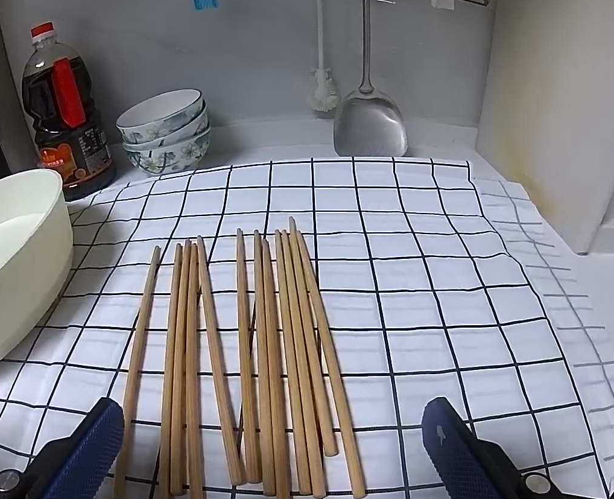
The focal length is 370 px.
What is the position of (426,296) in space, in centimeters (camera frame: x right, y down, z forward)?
(9.4, 3.5, 28.1)

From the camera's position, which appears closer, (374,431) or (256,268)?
(374,431)

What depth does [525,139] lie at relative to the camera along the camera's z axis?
1.332 ft

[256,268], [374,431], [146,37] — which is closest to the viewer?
[374,431]

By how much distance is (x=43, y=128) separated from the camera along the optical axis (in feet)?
1.250

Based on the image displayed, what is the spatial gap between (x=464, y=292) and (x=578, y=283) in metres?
0.143

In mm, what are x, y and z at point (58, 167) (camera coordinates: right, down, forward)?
(-325, -124, 408)

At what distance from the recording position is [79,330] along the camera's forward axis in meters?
0.253

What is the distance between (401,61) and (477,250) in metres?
0.310

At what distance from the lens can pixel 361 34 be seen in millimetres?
445

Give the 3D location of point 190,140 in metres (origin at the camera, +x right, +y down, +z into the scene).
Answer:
(-0.137, -0.135, 0.421)

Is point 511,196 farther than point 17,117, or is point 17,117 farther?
point 17,117

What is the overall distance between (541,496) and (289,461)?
15.0cm

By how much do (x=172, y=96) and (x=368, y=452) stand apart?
477mm

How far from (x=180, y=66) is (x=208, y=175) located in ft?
0.637

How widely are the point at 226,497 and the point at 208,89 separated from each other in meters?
0.498

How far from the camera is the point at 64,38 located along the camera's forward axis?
0.399 meters

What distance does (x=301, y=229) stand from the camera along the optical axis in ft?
1.164

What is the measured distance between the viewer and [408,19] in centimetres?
43.4

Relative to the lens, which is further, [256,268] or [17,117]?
[17,117]

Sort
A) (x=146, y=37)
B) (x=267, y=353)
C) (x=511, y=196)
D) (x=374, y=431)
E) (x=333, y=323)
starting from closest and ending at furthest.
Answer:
(x=374, y=431) → (x=267, y=353) → (x=333, y=323) → (x=511, y=196) → (x=146, y=37)

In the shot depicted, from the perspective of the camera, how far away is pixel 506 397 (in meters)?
0.204

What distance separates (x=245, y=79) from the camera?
483mm
